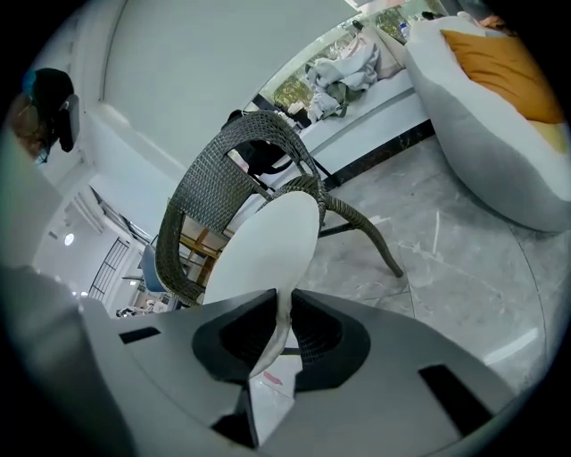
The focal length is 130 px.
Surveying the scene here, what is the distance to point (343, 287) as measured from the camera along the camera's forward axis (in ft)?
1.519

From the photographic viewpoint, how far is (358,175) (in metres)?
0.735

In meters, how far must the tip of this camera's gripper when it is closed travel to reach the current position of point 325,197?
0.144

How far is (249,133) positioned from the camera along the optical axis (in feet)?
1.138

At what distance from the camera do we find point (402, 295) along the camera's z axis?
0.998 ft

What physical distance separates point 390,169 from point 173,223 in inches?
40.38

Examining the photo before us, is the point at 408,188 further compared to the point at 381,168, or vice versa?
the point at 381,168

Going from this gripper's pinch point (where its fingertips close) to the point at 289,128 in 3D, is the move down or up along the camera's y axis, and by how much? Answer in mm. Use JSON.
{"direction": "up", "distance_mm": 252}

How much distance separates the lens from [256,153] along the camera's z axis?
594 mm

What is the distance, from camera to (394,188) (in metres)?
0.506

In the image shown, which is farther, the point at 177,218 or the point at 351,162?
the point at 351,162

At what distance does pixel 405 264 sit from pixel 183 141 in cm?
161.1

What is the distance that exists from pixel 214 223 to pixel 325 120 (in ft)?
2.255

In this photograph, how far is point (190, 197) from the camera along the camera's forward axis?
0.455m

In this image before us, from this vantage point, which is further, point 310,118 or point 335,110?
point 310,118

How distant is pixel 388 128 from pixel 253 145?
0.688 meters

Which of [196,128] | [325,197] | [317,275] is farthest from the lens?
[196,128]

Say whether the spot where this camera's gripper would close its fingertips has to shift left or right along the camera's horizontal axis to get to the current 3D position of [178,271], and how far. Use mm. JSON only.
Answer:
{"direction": "left", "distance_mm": 326}

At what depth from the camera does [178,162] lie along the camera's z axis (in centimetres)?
102.6

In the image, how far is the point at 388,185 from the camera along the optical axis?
54.1cm

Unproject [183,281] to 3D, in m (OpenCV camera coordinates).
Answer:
(-0.302, 0.162, 0.326)

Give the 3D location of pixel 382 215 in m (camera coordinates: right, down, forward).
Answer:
(0.406, -0.047, 0.495)

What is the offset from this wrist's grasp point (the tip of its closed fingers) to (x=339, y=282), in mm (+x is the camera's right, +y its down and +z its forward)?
(219, 167, 383)

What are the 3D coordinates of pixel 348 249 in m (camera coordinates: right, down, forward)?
(0.266, 0.096, 0.537)

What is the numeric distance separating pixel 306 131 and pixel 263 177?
386mm

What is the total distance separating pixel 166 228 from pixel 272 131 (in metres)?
0.480

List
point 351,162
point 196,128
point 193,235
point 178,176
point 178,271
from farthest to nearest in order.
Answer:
point 193,235, point 178,176, point 196,128, point 351,162, point 178,271
